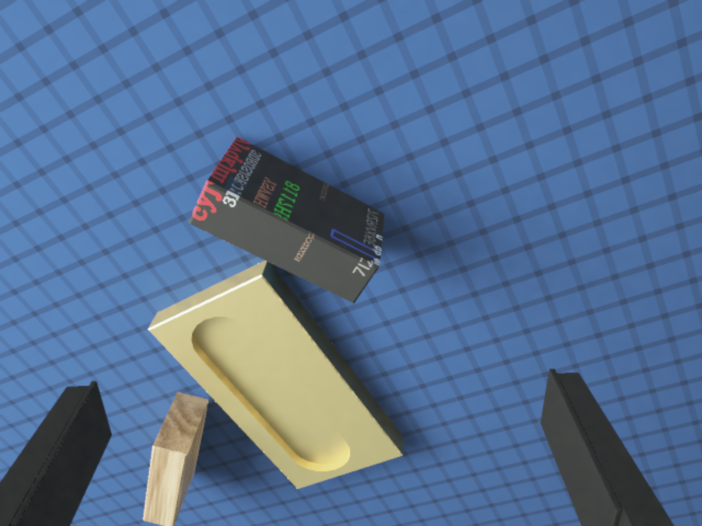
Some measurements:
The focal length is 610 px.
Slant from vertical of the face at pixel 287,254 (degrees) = 90
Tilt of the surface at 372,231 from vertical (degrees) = 0
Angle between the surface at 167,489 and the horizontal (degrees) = 0
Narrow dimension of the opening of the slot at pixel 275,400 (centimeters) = 2.9
